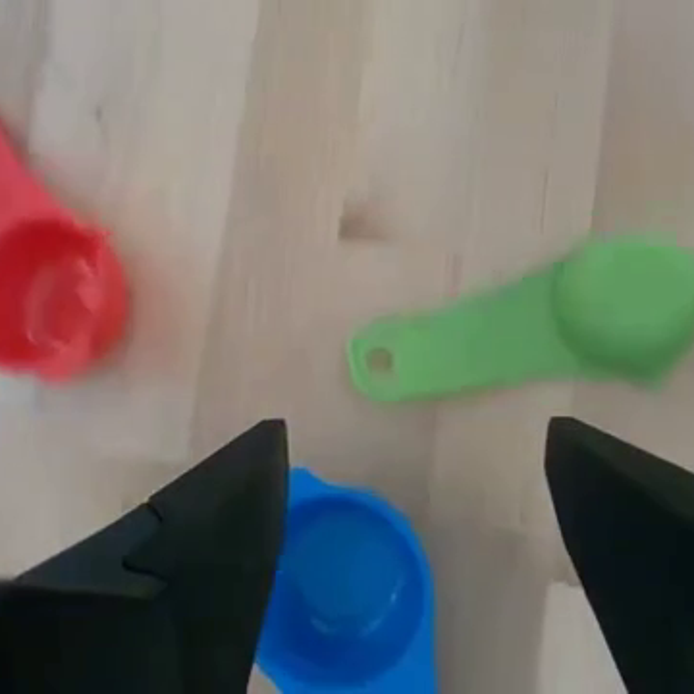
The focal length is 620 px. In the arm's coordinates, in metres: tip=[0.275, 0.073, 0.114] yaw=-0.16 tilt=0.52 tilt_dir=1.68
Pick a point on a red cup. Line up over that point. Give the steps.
Red cup: pixel (41, 290)
Where the gripper would land: (443, 443)
Offset right in the picture ~ -0.164 m
Offset up in the picture ~ 0.063 m
Picture right, in the arm's axes = (cos(yaw), sin(yaw)) = (cos(-0.16), sin(-0.16)) = (0.987, -0.159)
Picture up, in the arm's axes = (-sin(yaw), cos(yaw)) = (0.159, 0.987)
Move = offset right * picture right + offset up * picture up = -0.164 * (0.987, -0.159) + 0.063 * (0.159, 0.987) = (-0.152, 0.088) m
Target = tip + move = (0.275, 0.073) + (-0.152, 0.088) = (0.123, 0.161) m
Distance to move = sqrt((-0.152)**2 + 0.088**2) = 0.176 m
Lined up to begin with (within 0.02 m)? 0.176 >= 0.02, so no
